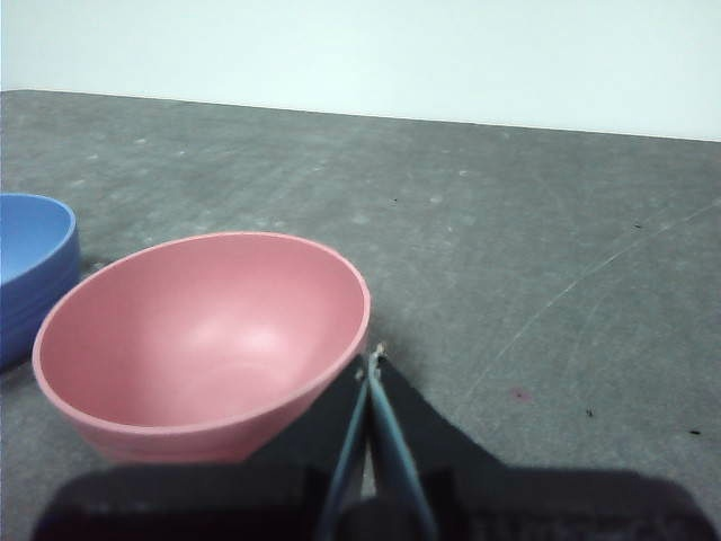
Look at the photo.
* **the red bowl at pixel (204,339) depth (from camera):** 30.9 centimeters
* **depth reading for the blue bowl at pixel (34,272):** 28.2 centimeters
* **depth reading for the spot at (374,144):** 67.8 centimeters
* **closest between the spot at (391,27) and the spot at (504,253):** The spot at (504,253)
* **camera depth of the spot at (533,148):** 66.3 centimeters
* **the spot at (639,142) / the spot at (374,144) distance:** 35.2 centimeters
* **depth of the spot at (639,142):** 68.0 centimeters
* **camera range to the spot at (421,504):** 7.3 centimeters
